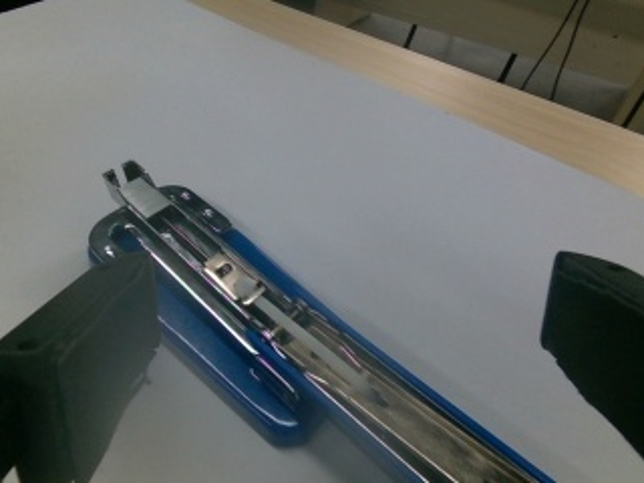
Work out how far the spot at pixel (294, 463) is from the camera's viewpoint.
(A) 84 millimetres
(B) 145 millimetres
B
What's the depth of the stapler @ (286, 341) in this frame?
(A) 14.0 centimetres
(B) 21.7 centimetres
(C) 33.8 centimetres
A
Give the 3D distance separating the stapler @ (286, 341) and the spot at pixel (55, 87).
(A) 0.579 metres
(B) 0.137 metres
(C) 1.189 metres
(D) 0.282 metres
D
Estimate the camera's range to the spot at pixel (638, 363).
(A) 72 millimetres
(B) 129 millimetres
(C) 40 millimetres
A
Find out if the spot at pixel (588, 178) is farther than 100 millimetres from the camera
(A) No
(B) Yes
B
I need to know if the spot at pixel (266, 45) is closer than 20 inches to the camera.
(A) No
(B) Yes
B
